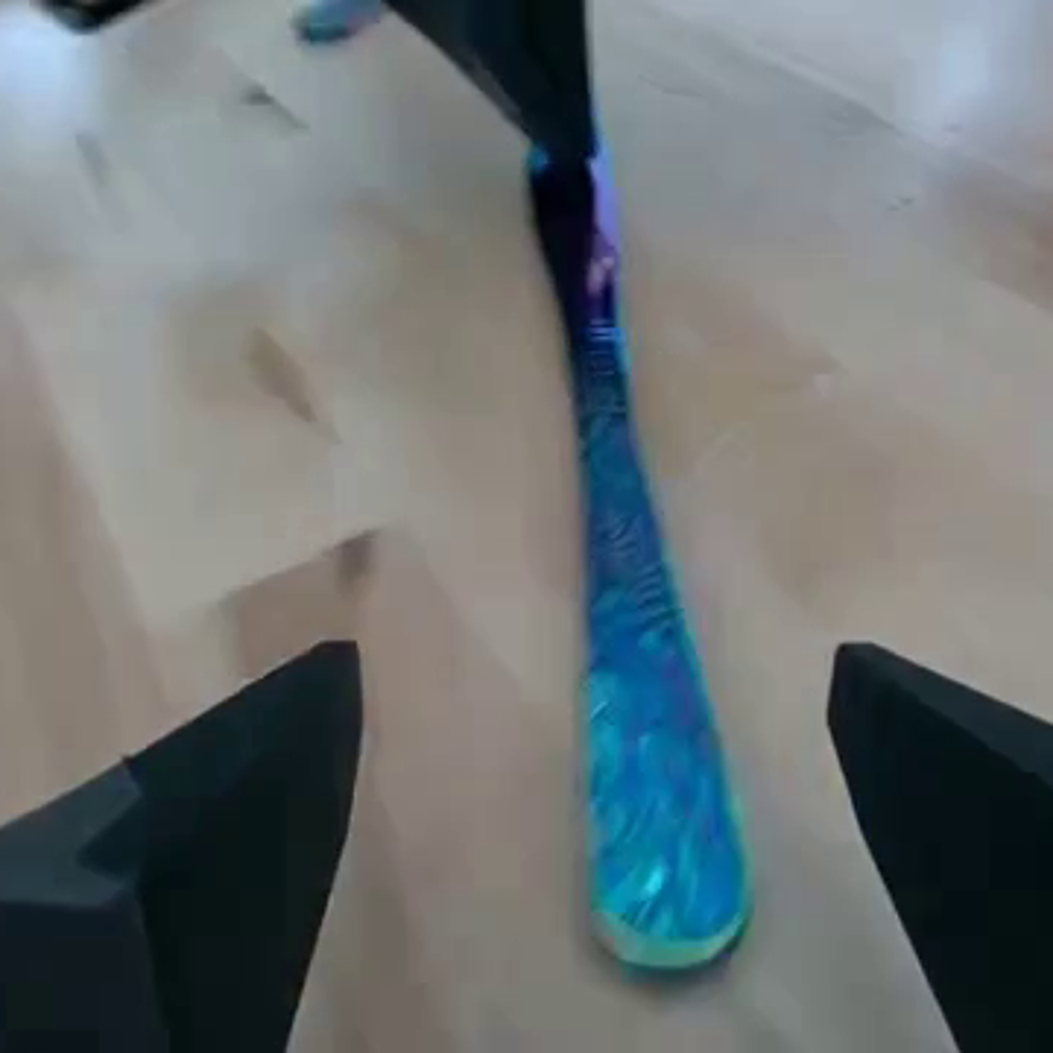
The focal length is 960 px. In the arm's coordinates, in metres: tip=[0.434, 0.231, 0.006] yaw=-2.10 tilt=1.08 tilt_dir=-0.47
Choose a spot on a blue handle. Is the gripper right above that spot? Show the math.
Blue handle: at (644, 767)
Spot straight below the gripper: (613, 762)
Gap right in the image ≈ 0.003 m
Gap up in the image ≈ -0.002 m
Image right, in the arm's axes = (cos(yaw), sin(yaw)) = (cos(-2.10), sin(-2.10)) = (-0.505, -0.863)
Image up, in the arm's axes = (-sin(yaw), cos(yaw)) = (0.863, -0.505)
Move = gap right × image right + gap up × image up = 0.003 × (-0.505, -0.863) + (-0.002) × (0.863, -0.505) = (-0.003, -0.002) m
New position = tip + move = (0.434, 0.231) + (-0.003, -0.002) = (0.431, 0.229) m
Length of the move = √((-0.003)² + (-0.002)²) = 0.004 m
Lined up (within 0.02 m)? 0.004 < 0.02, so yes
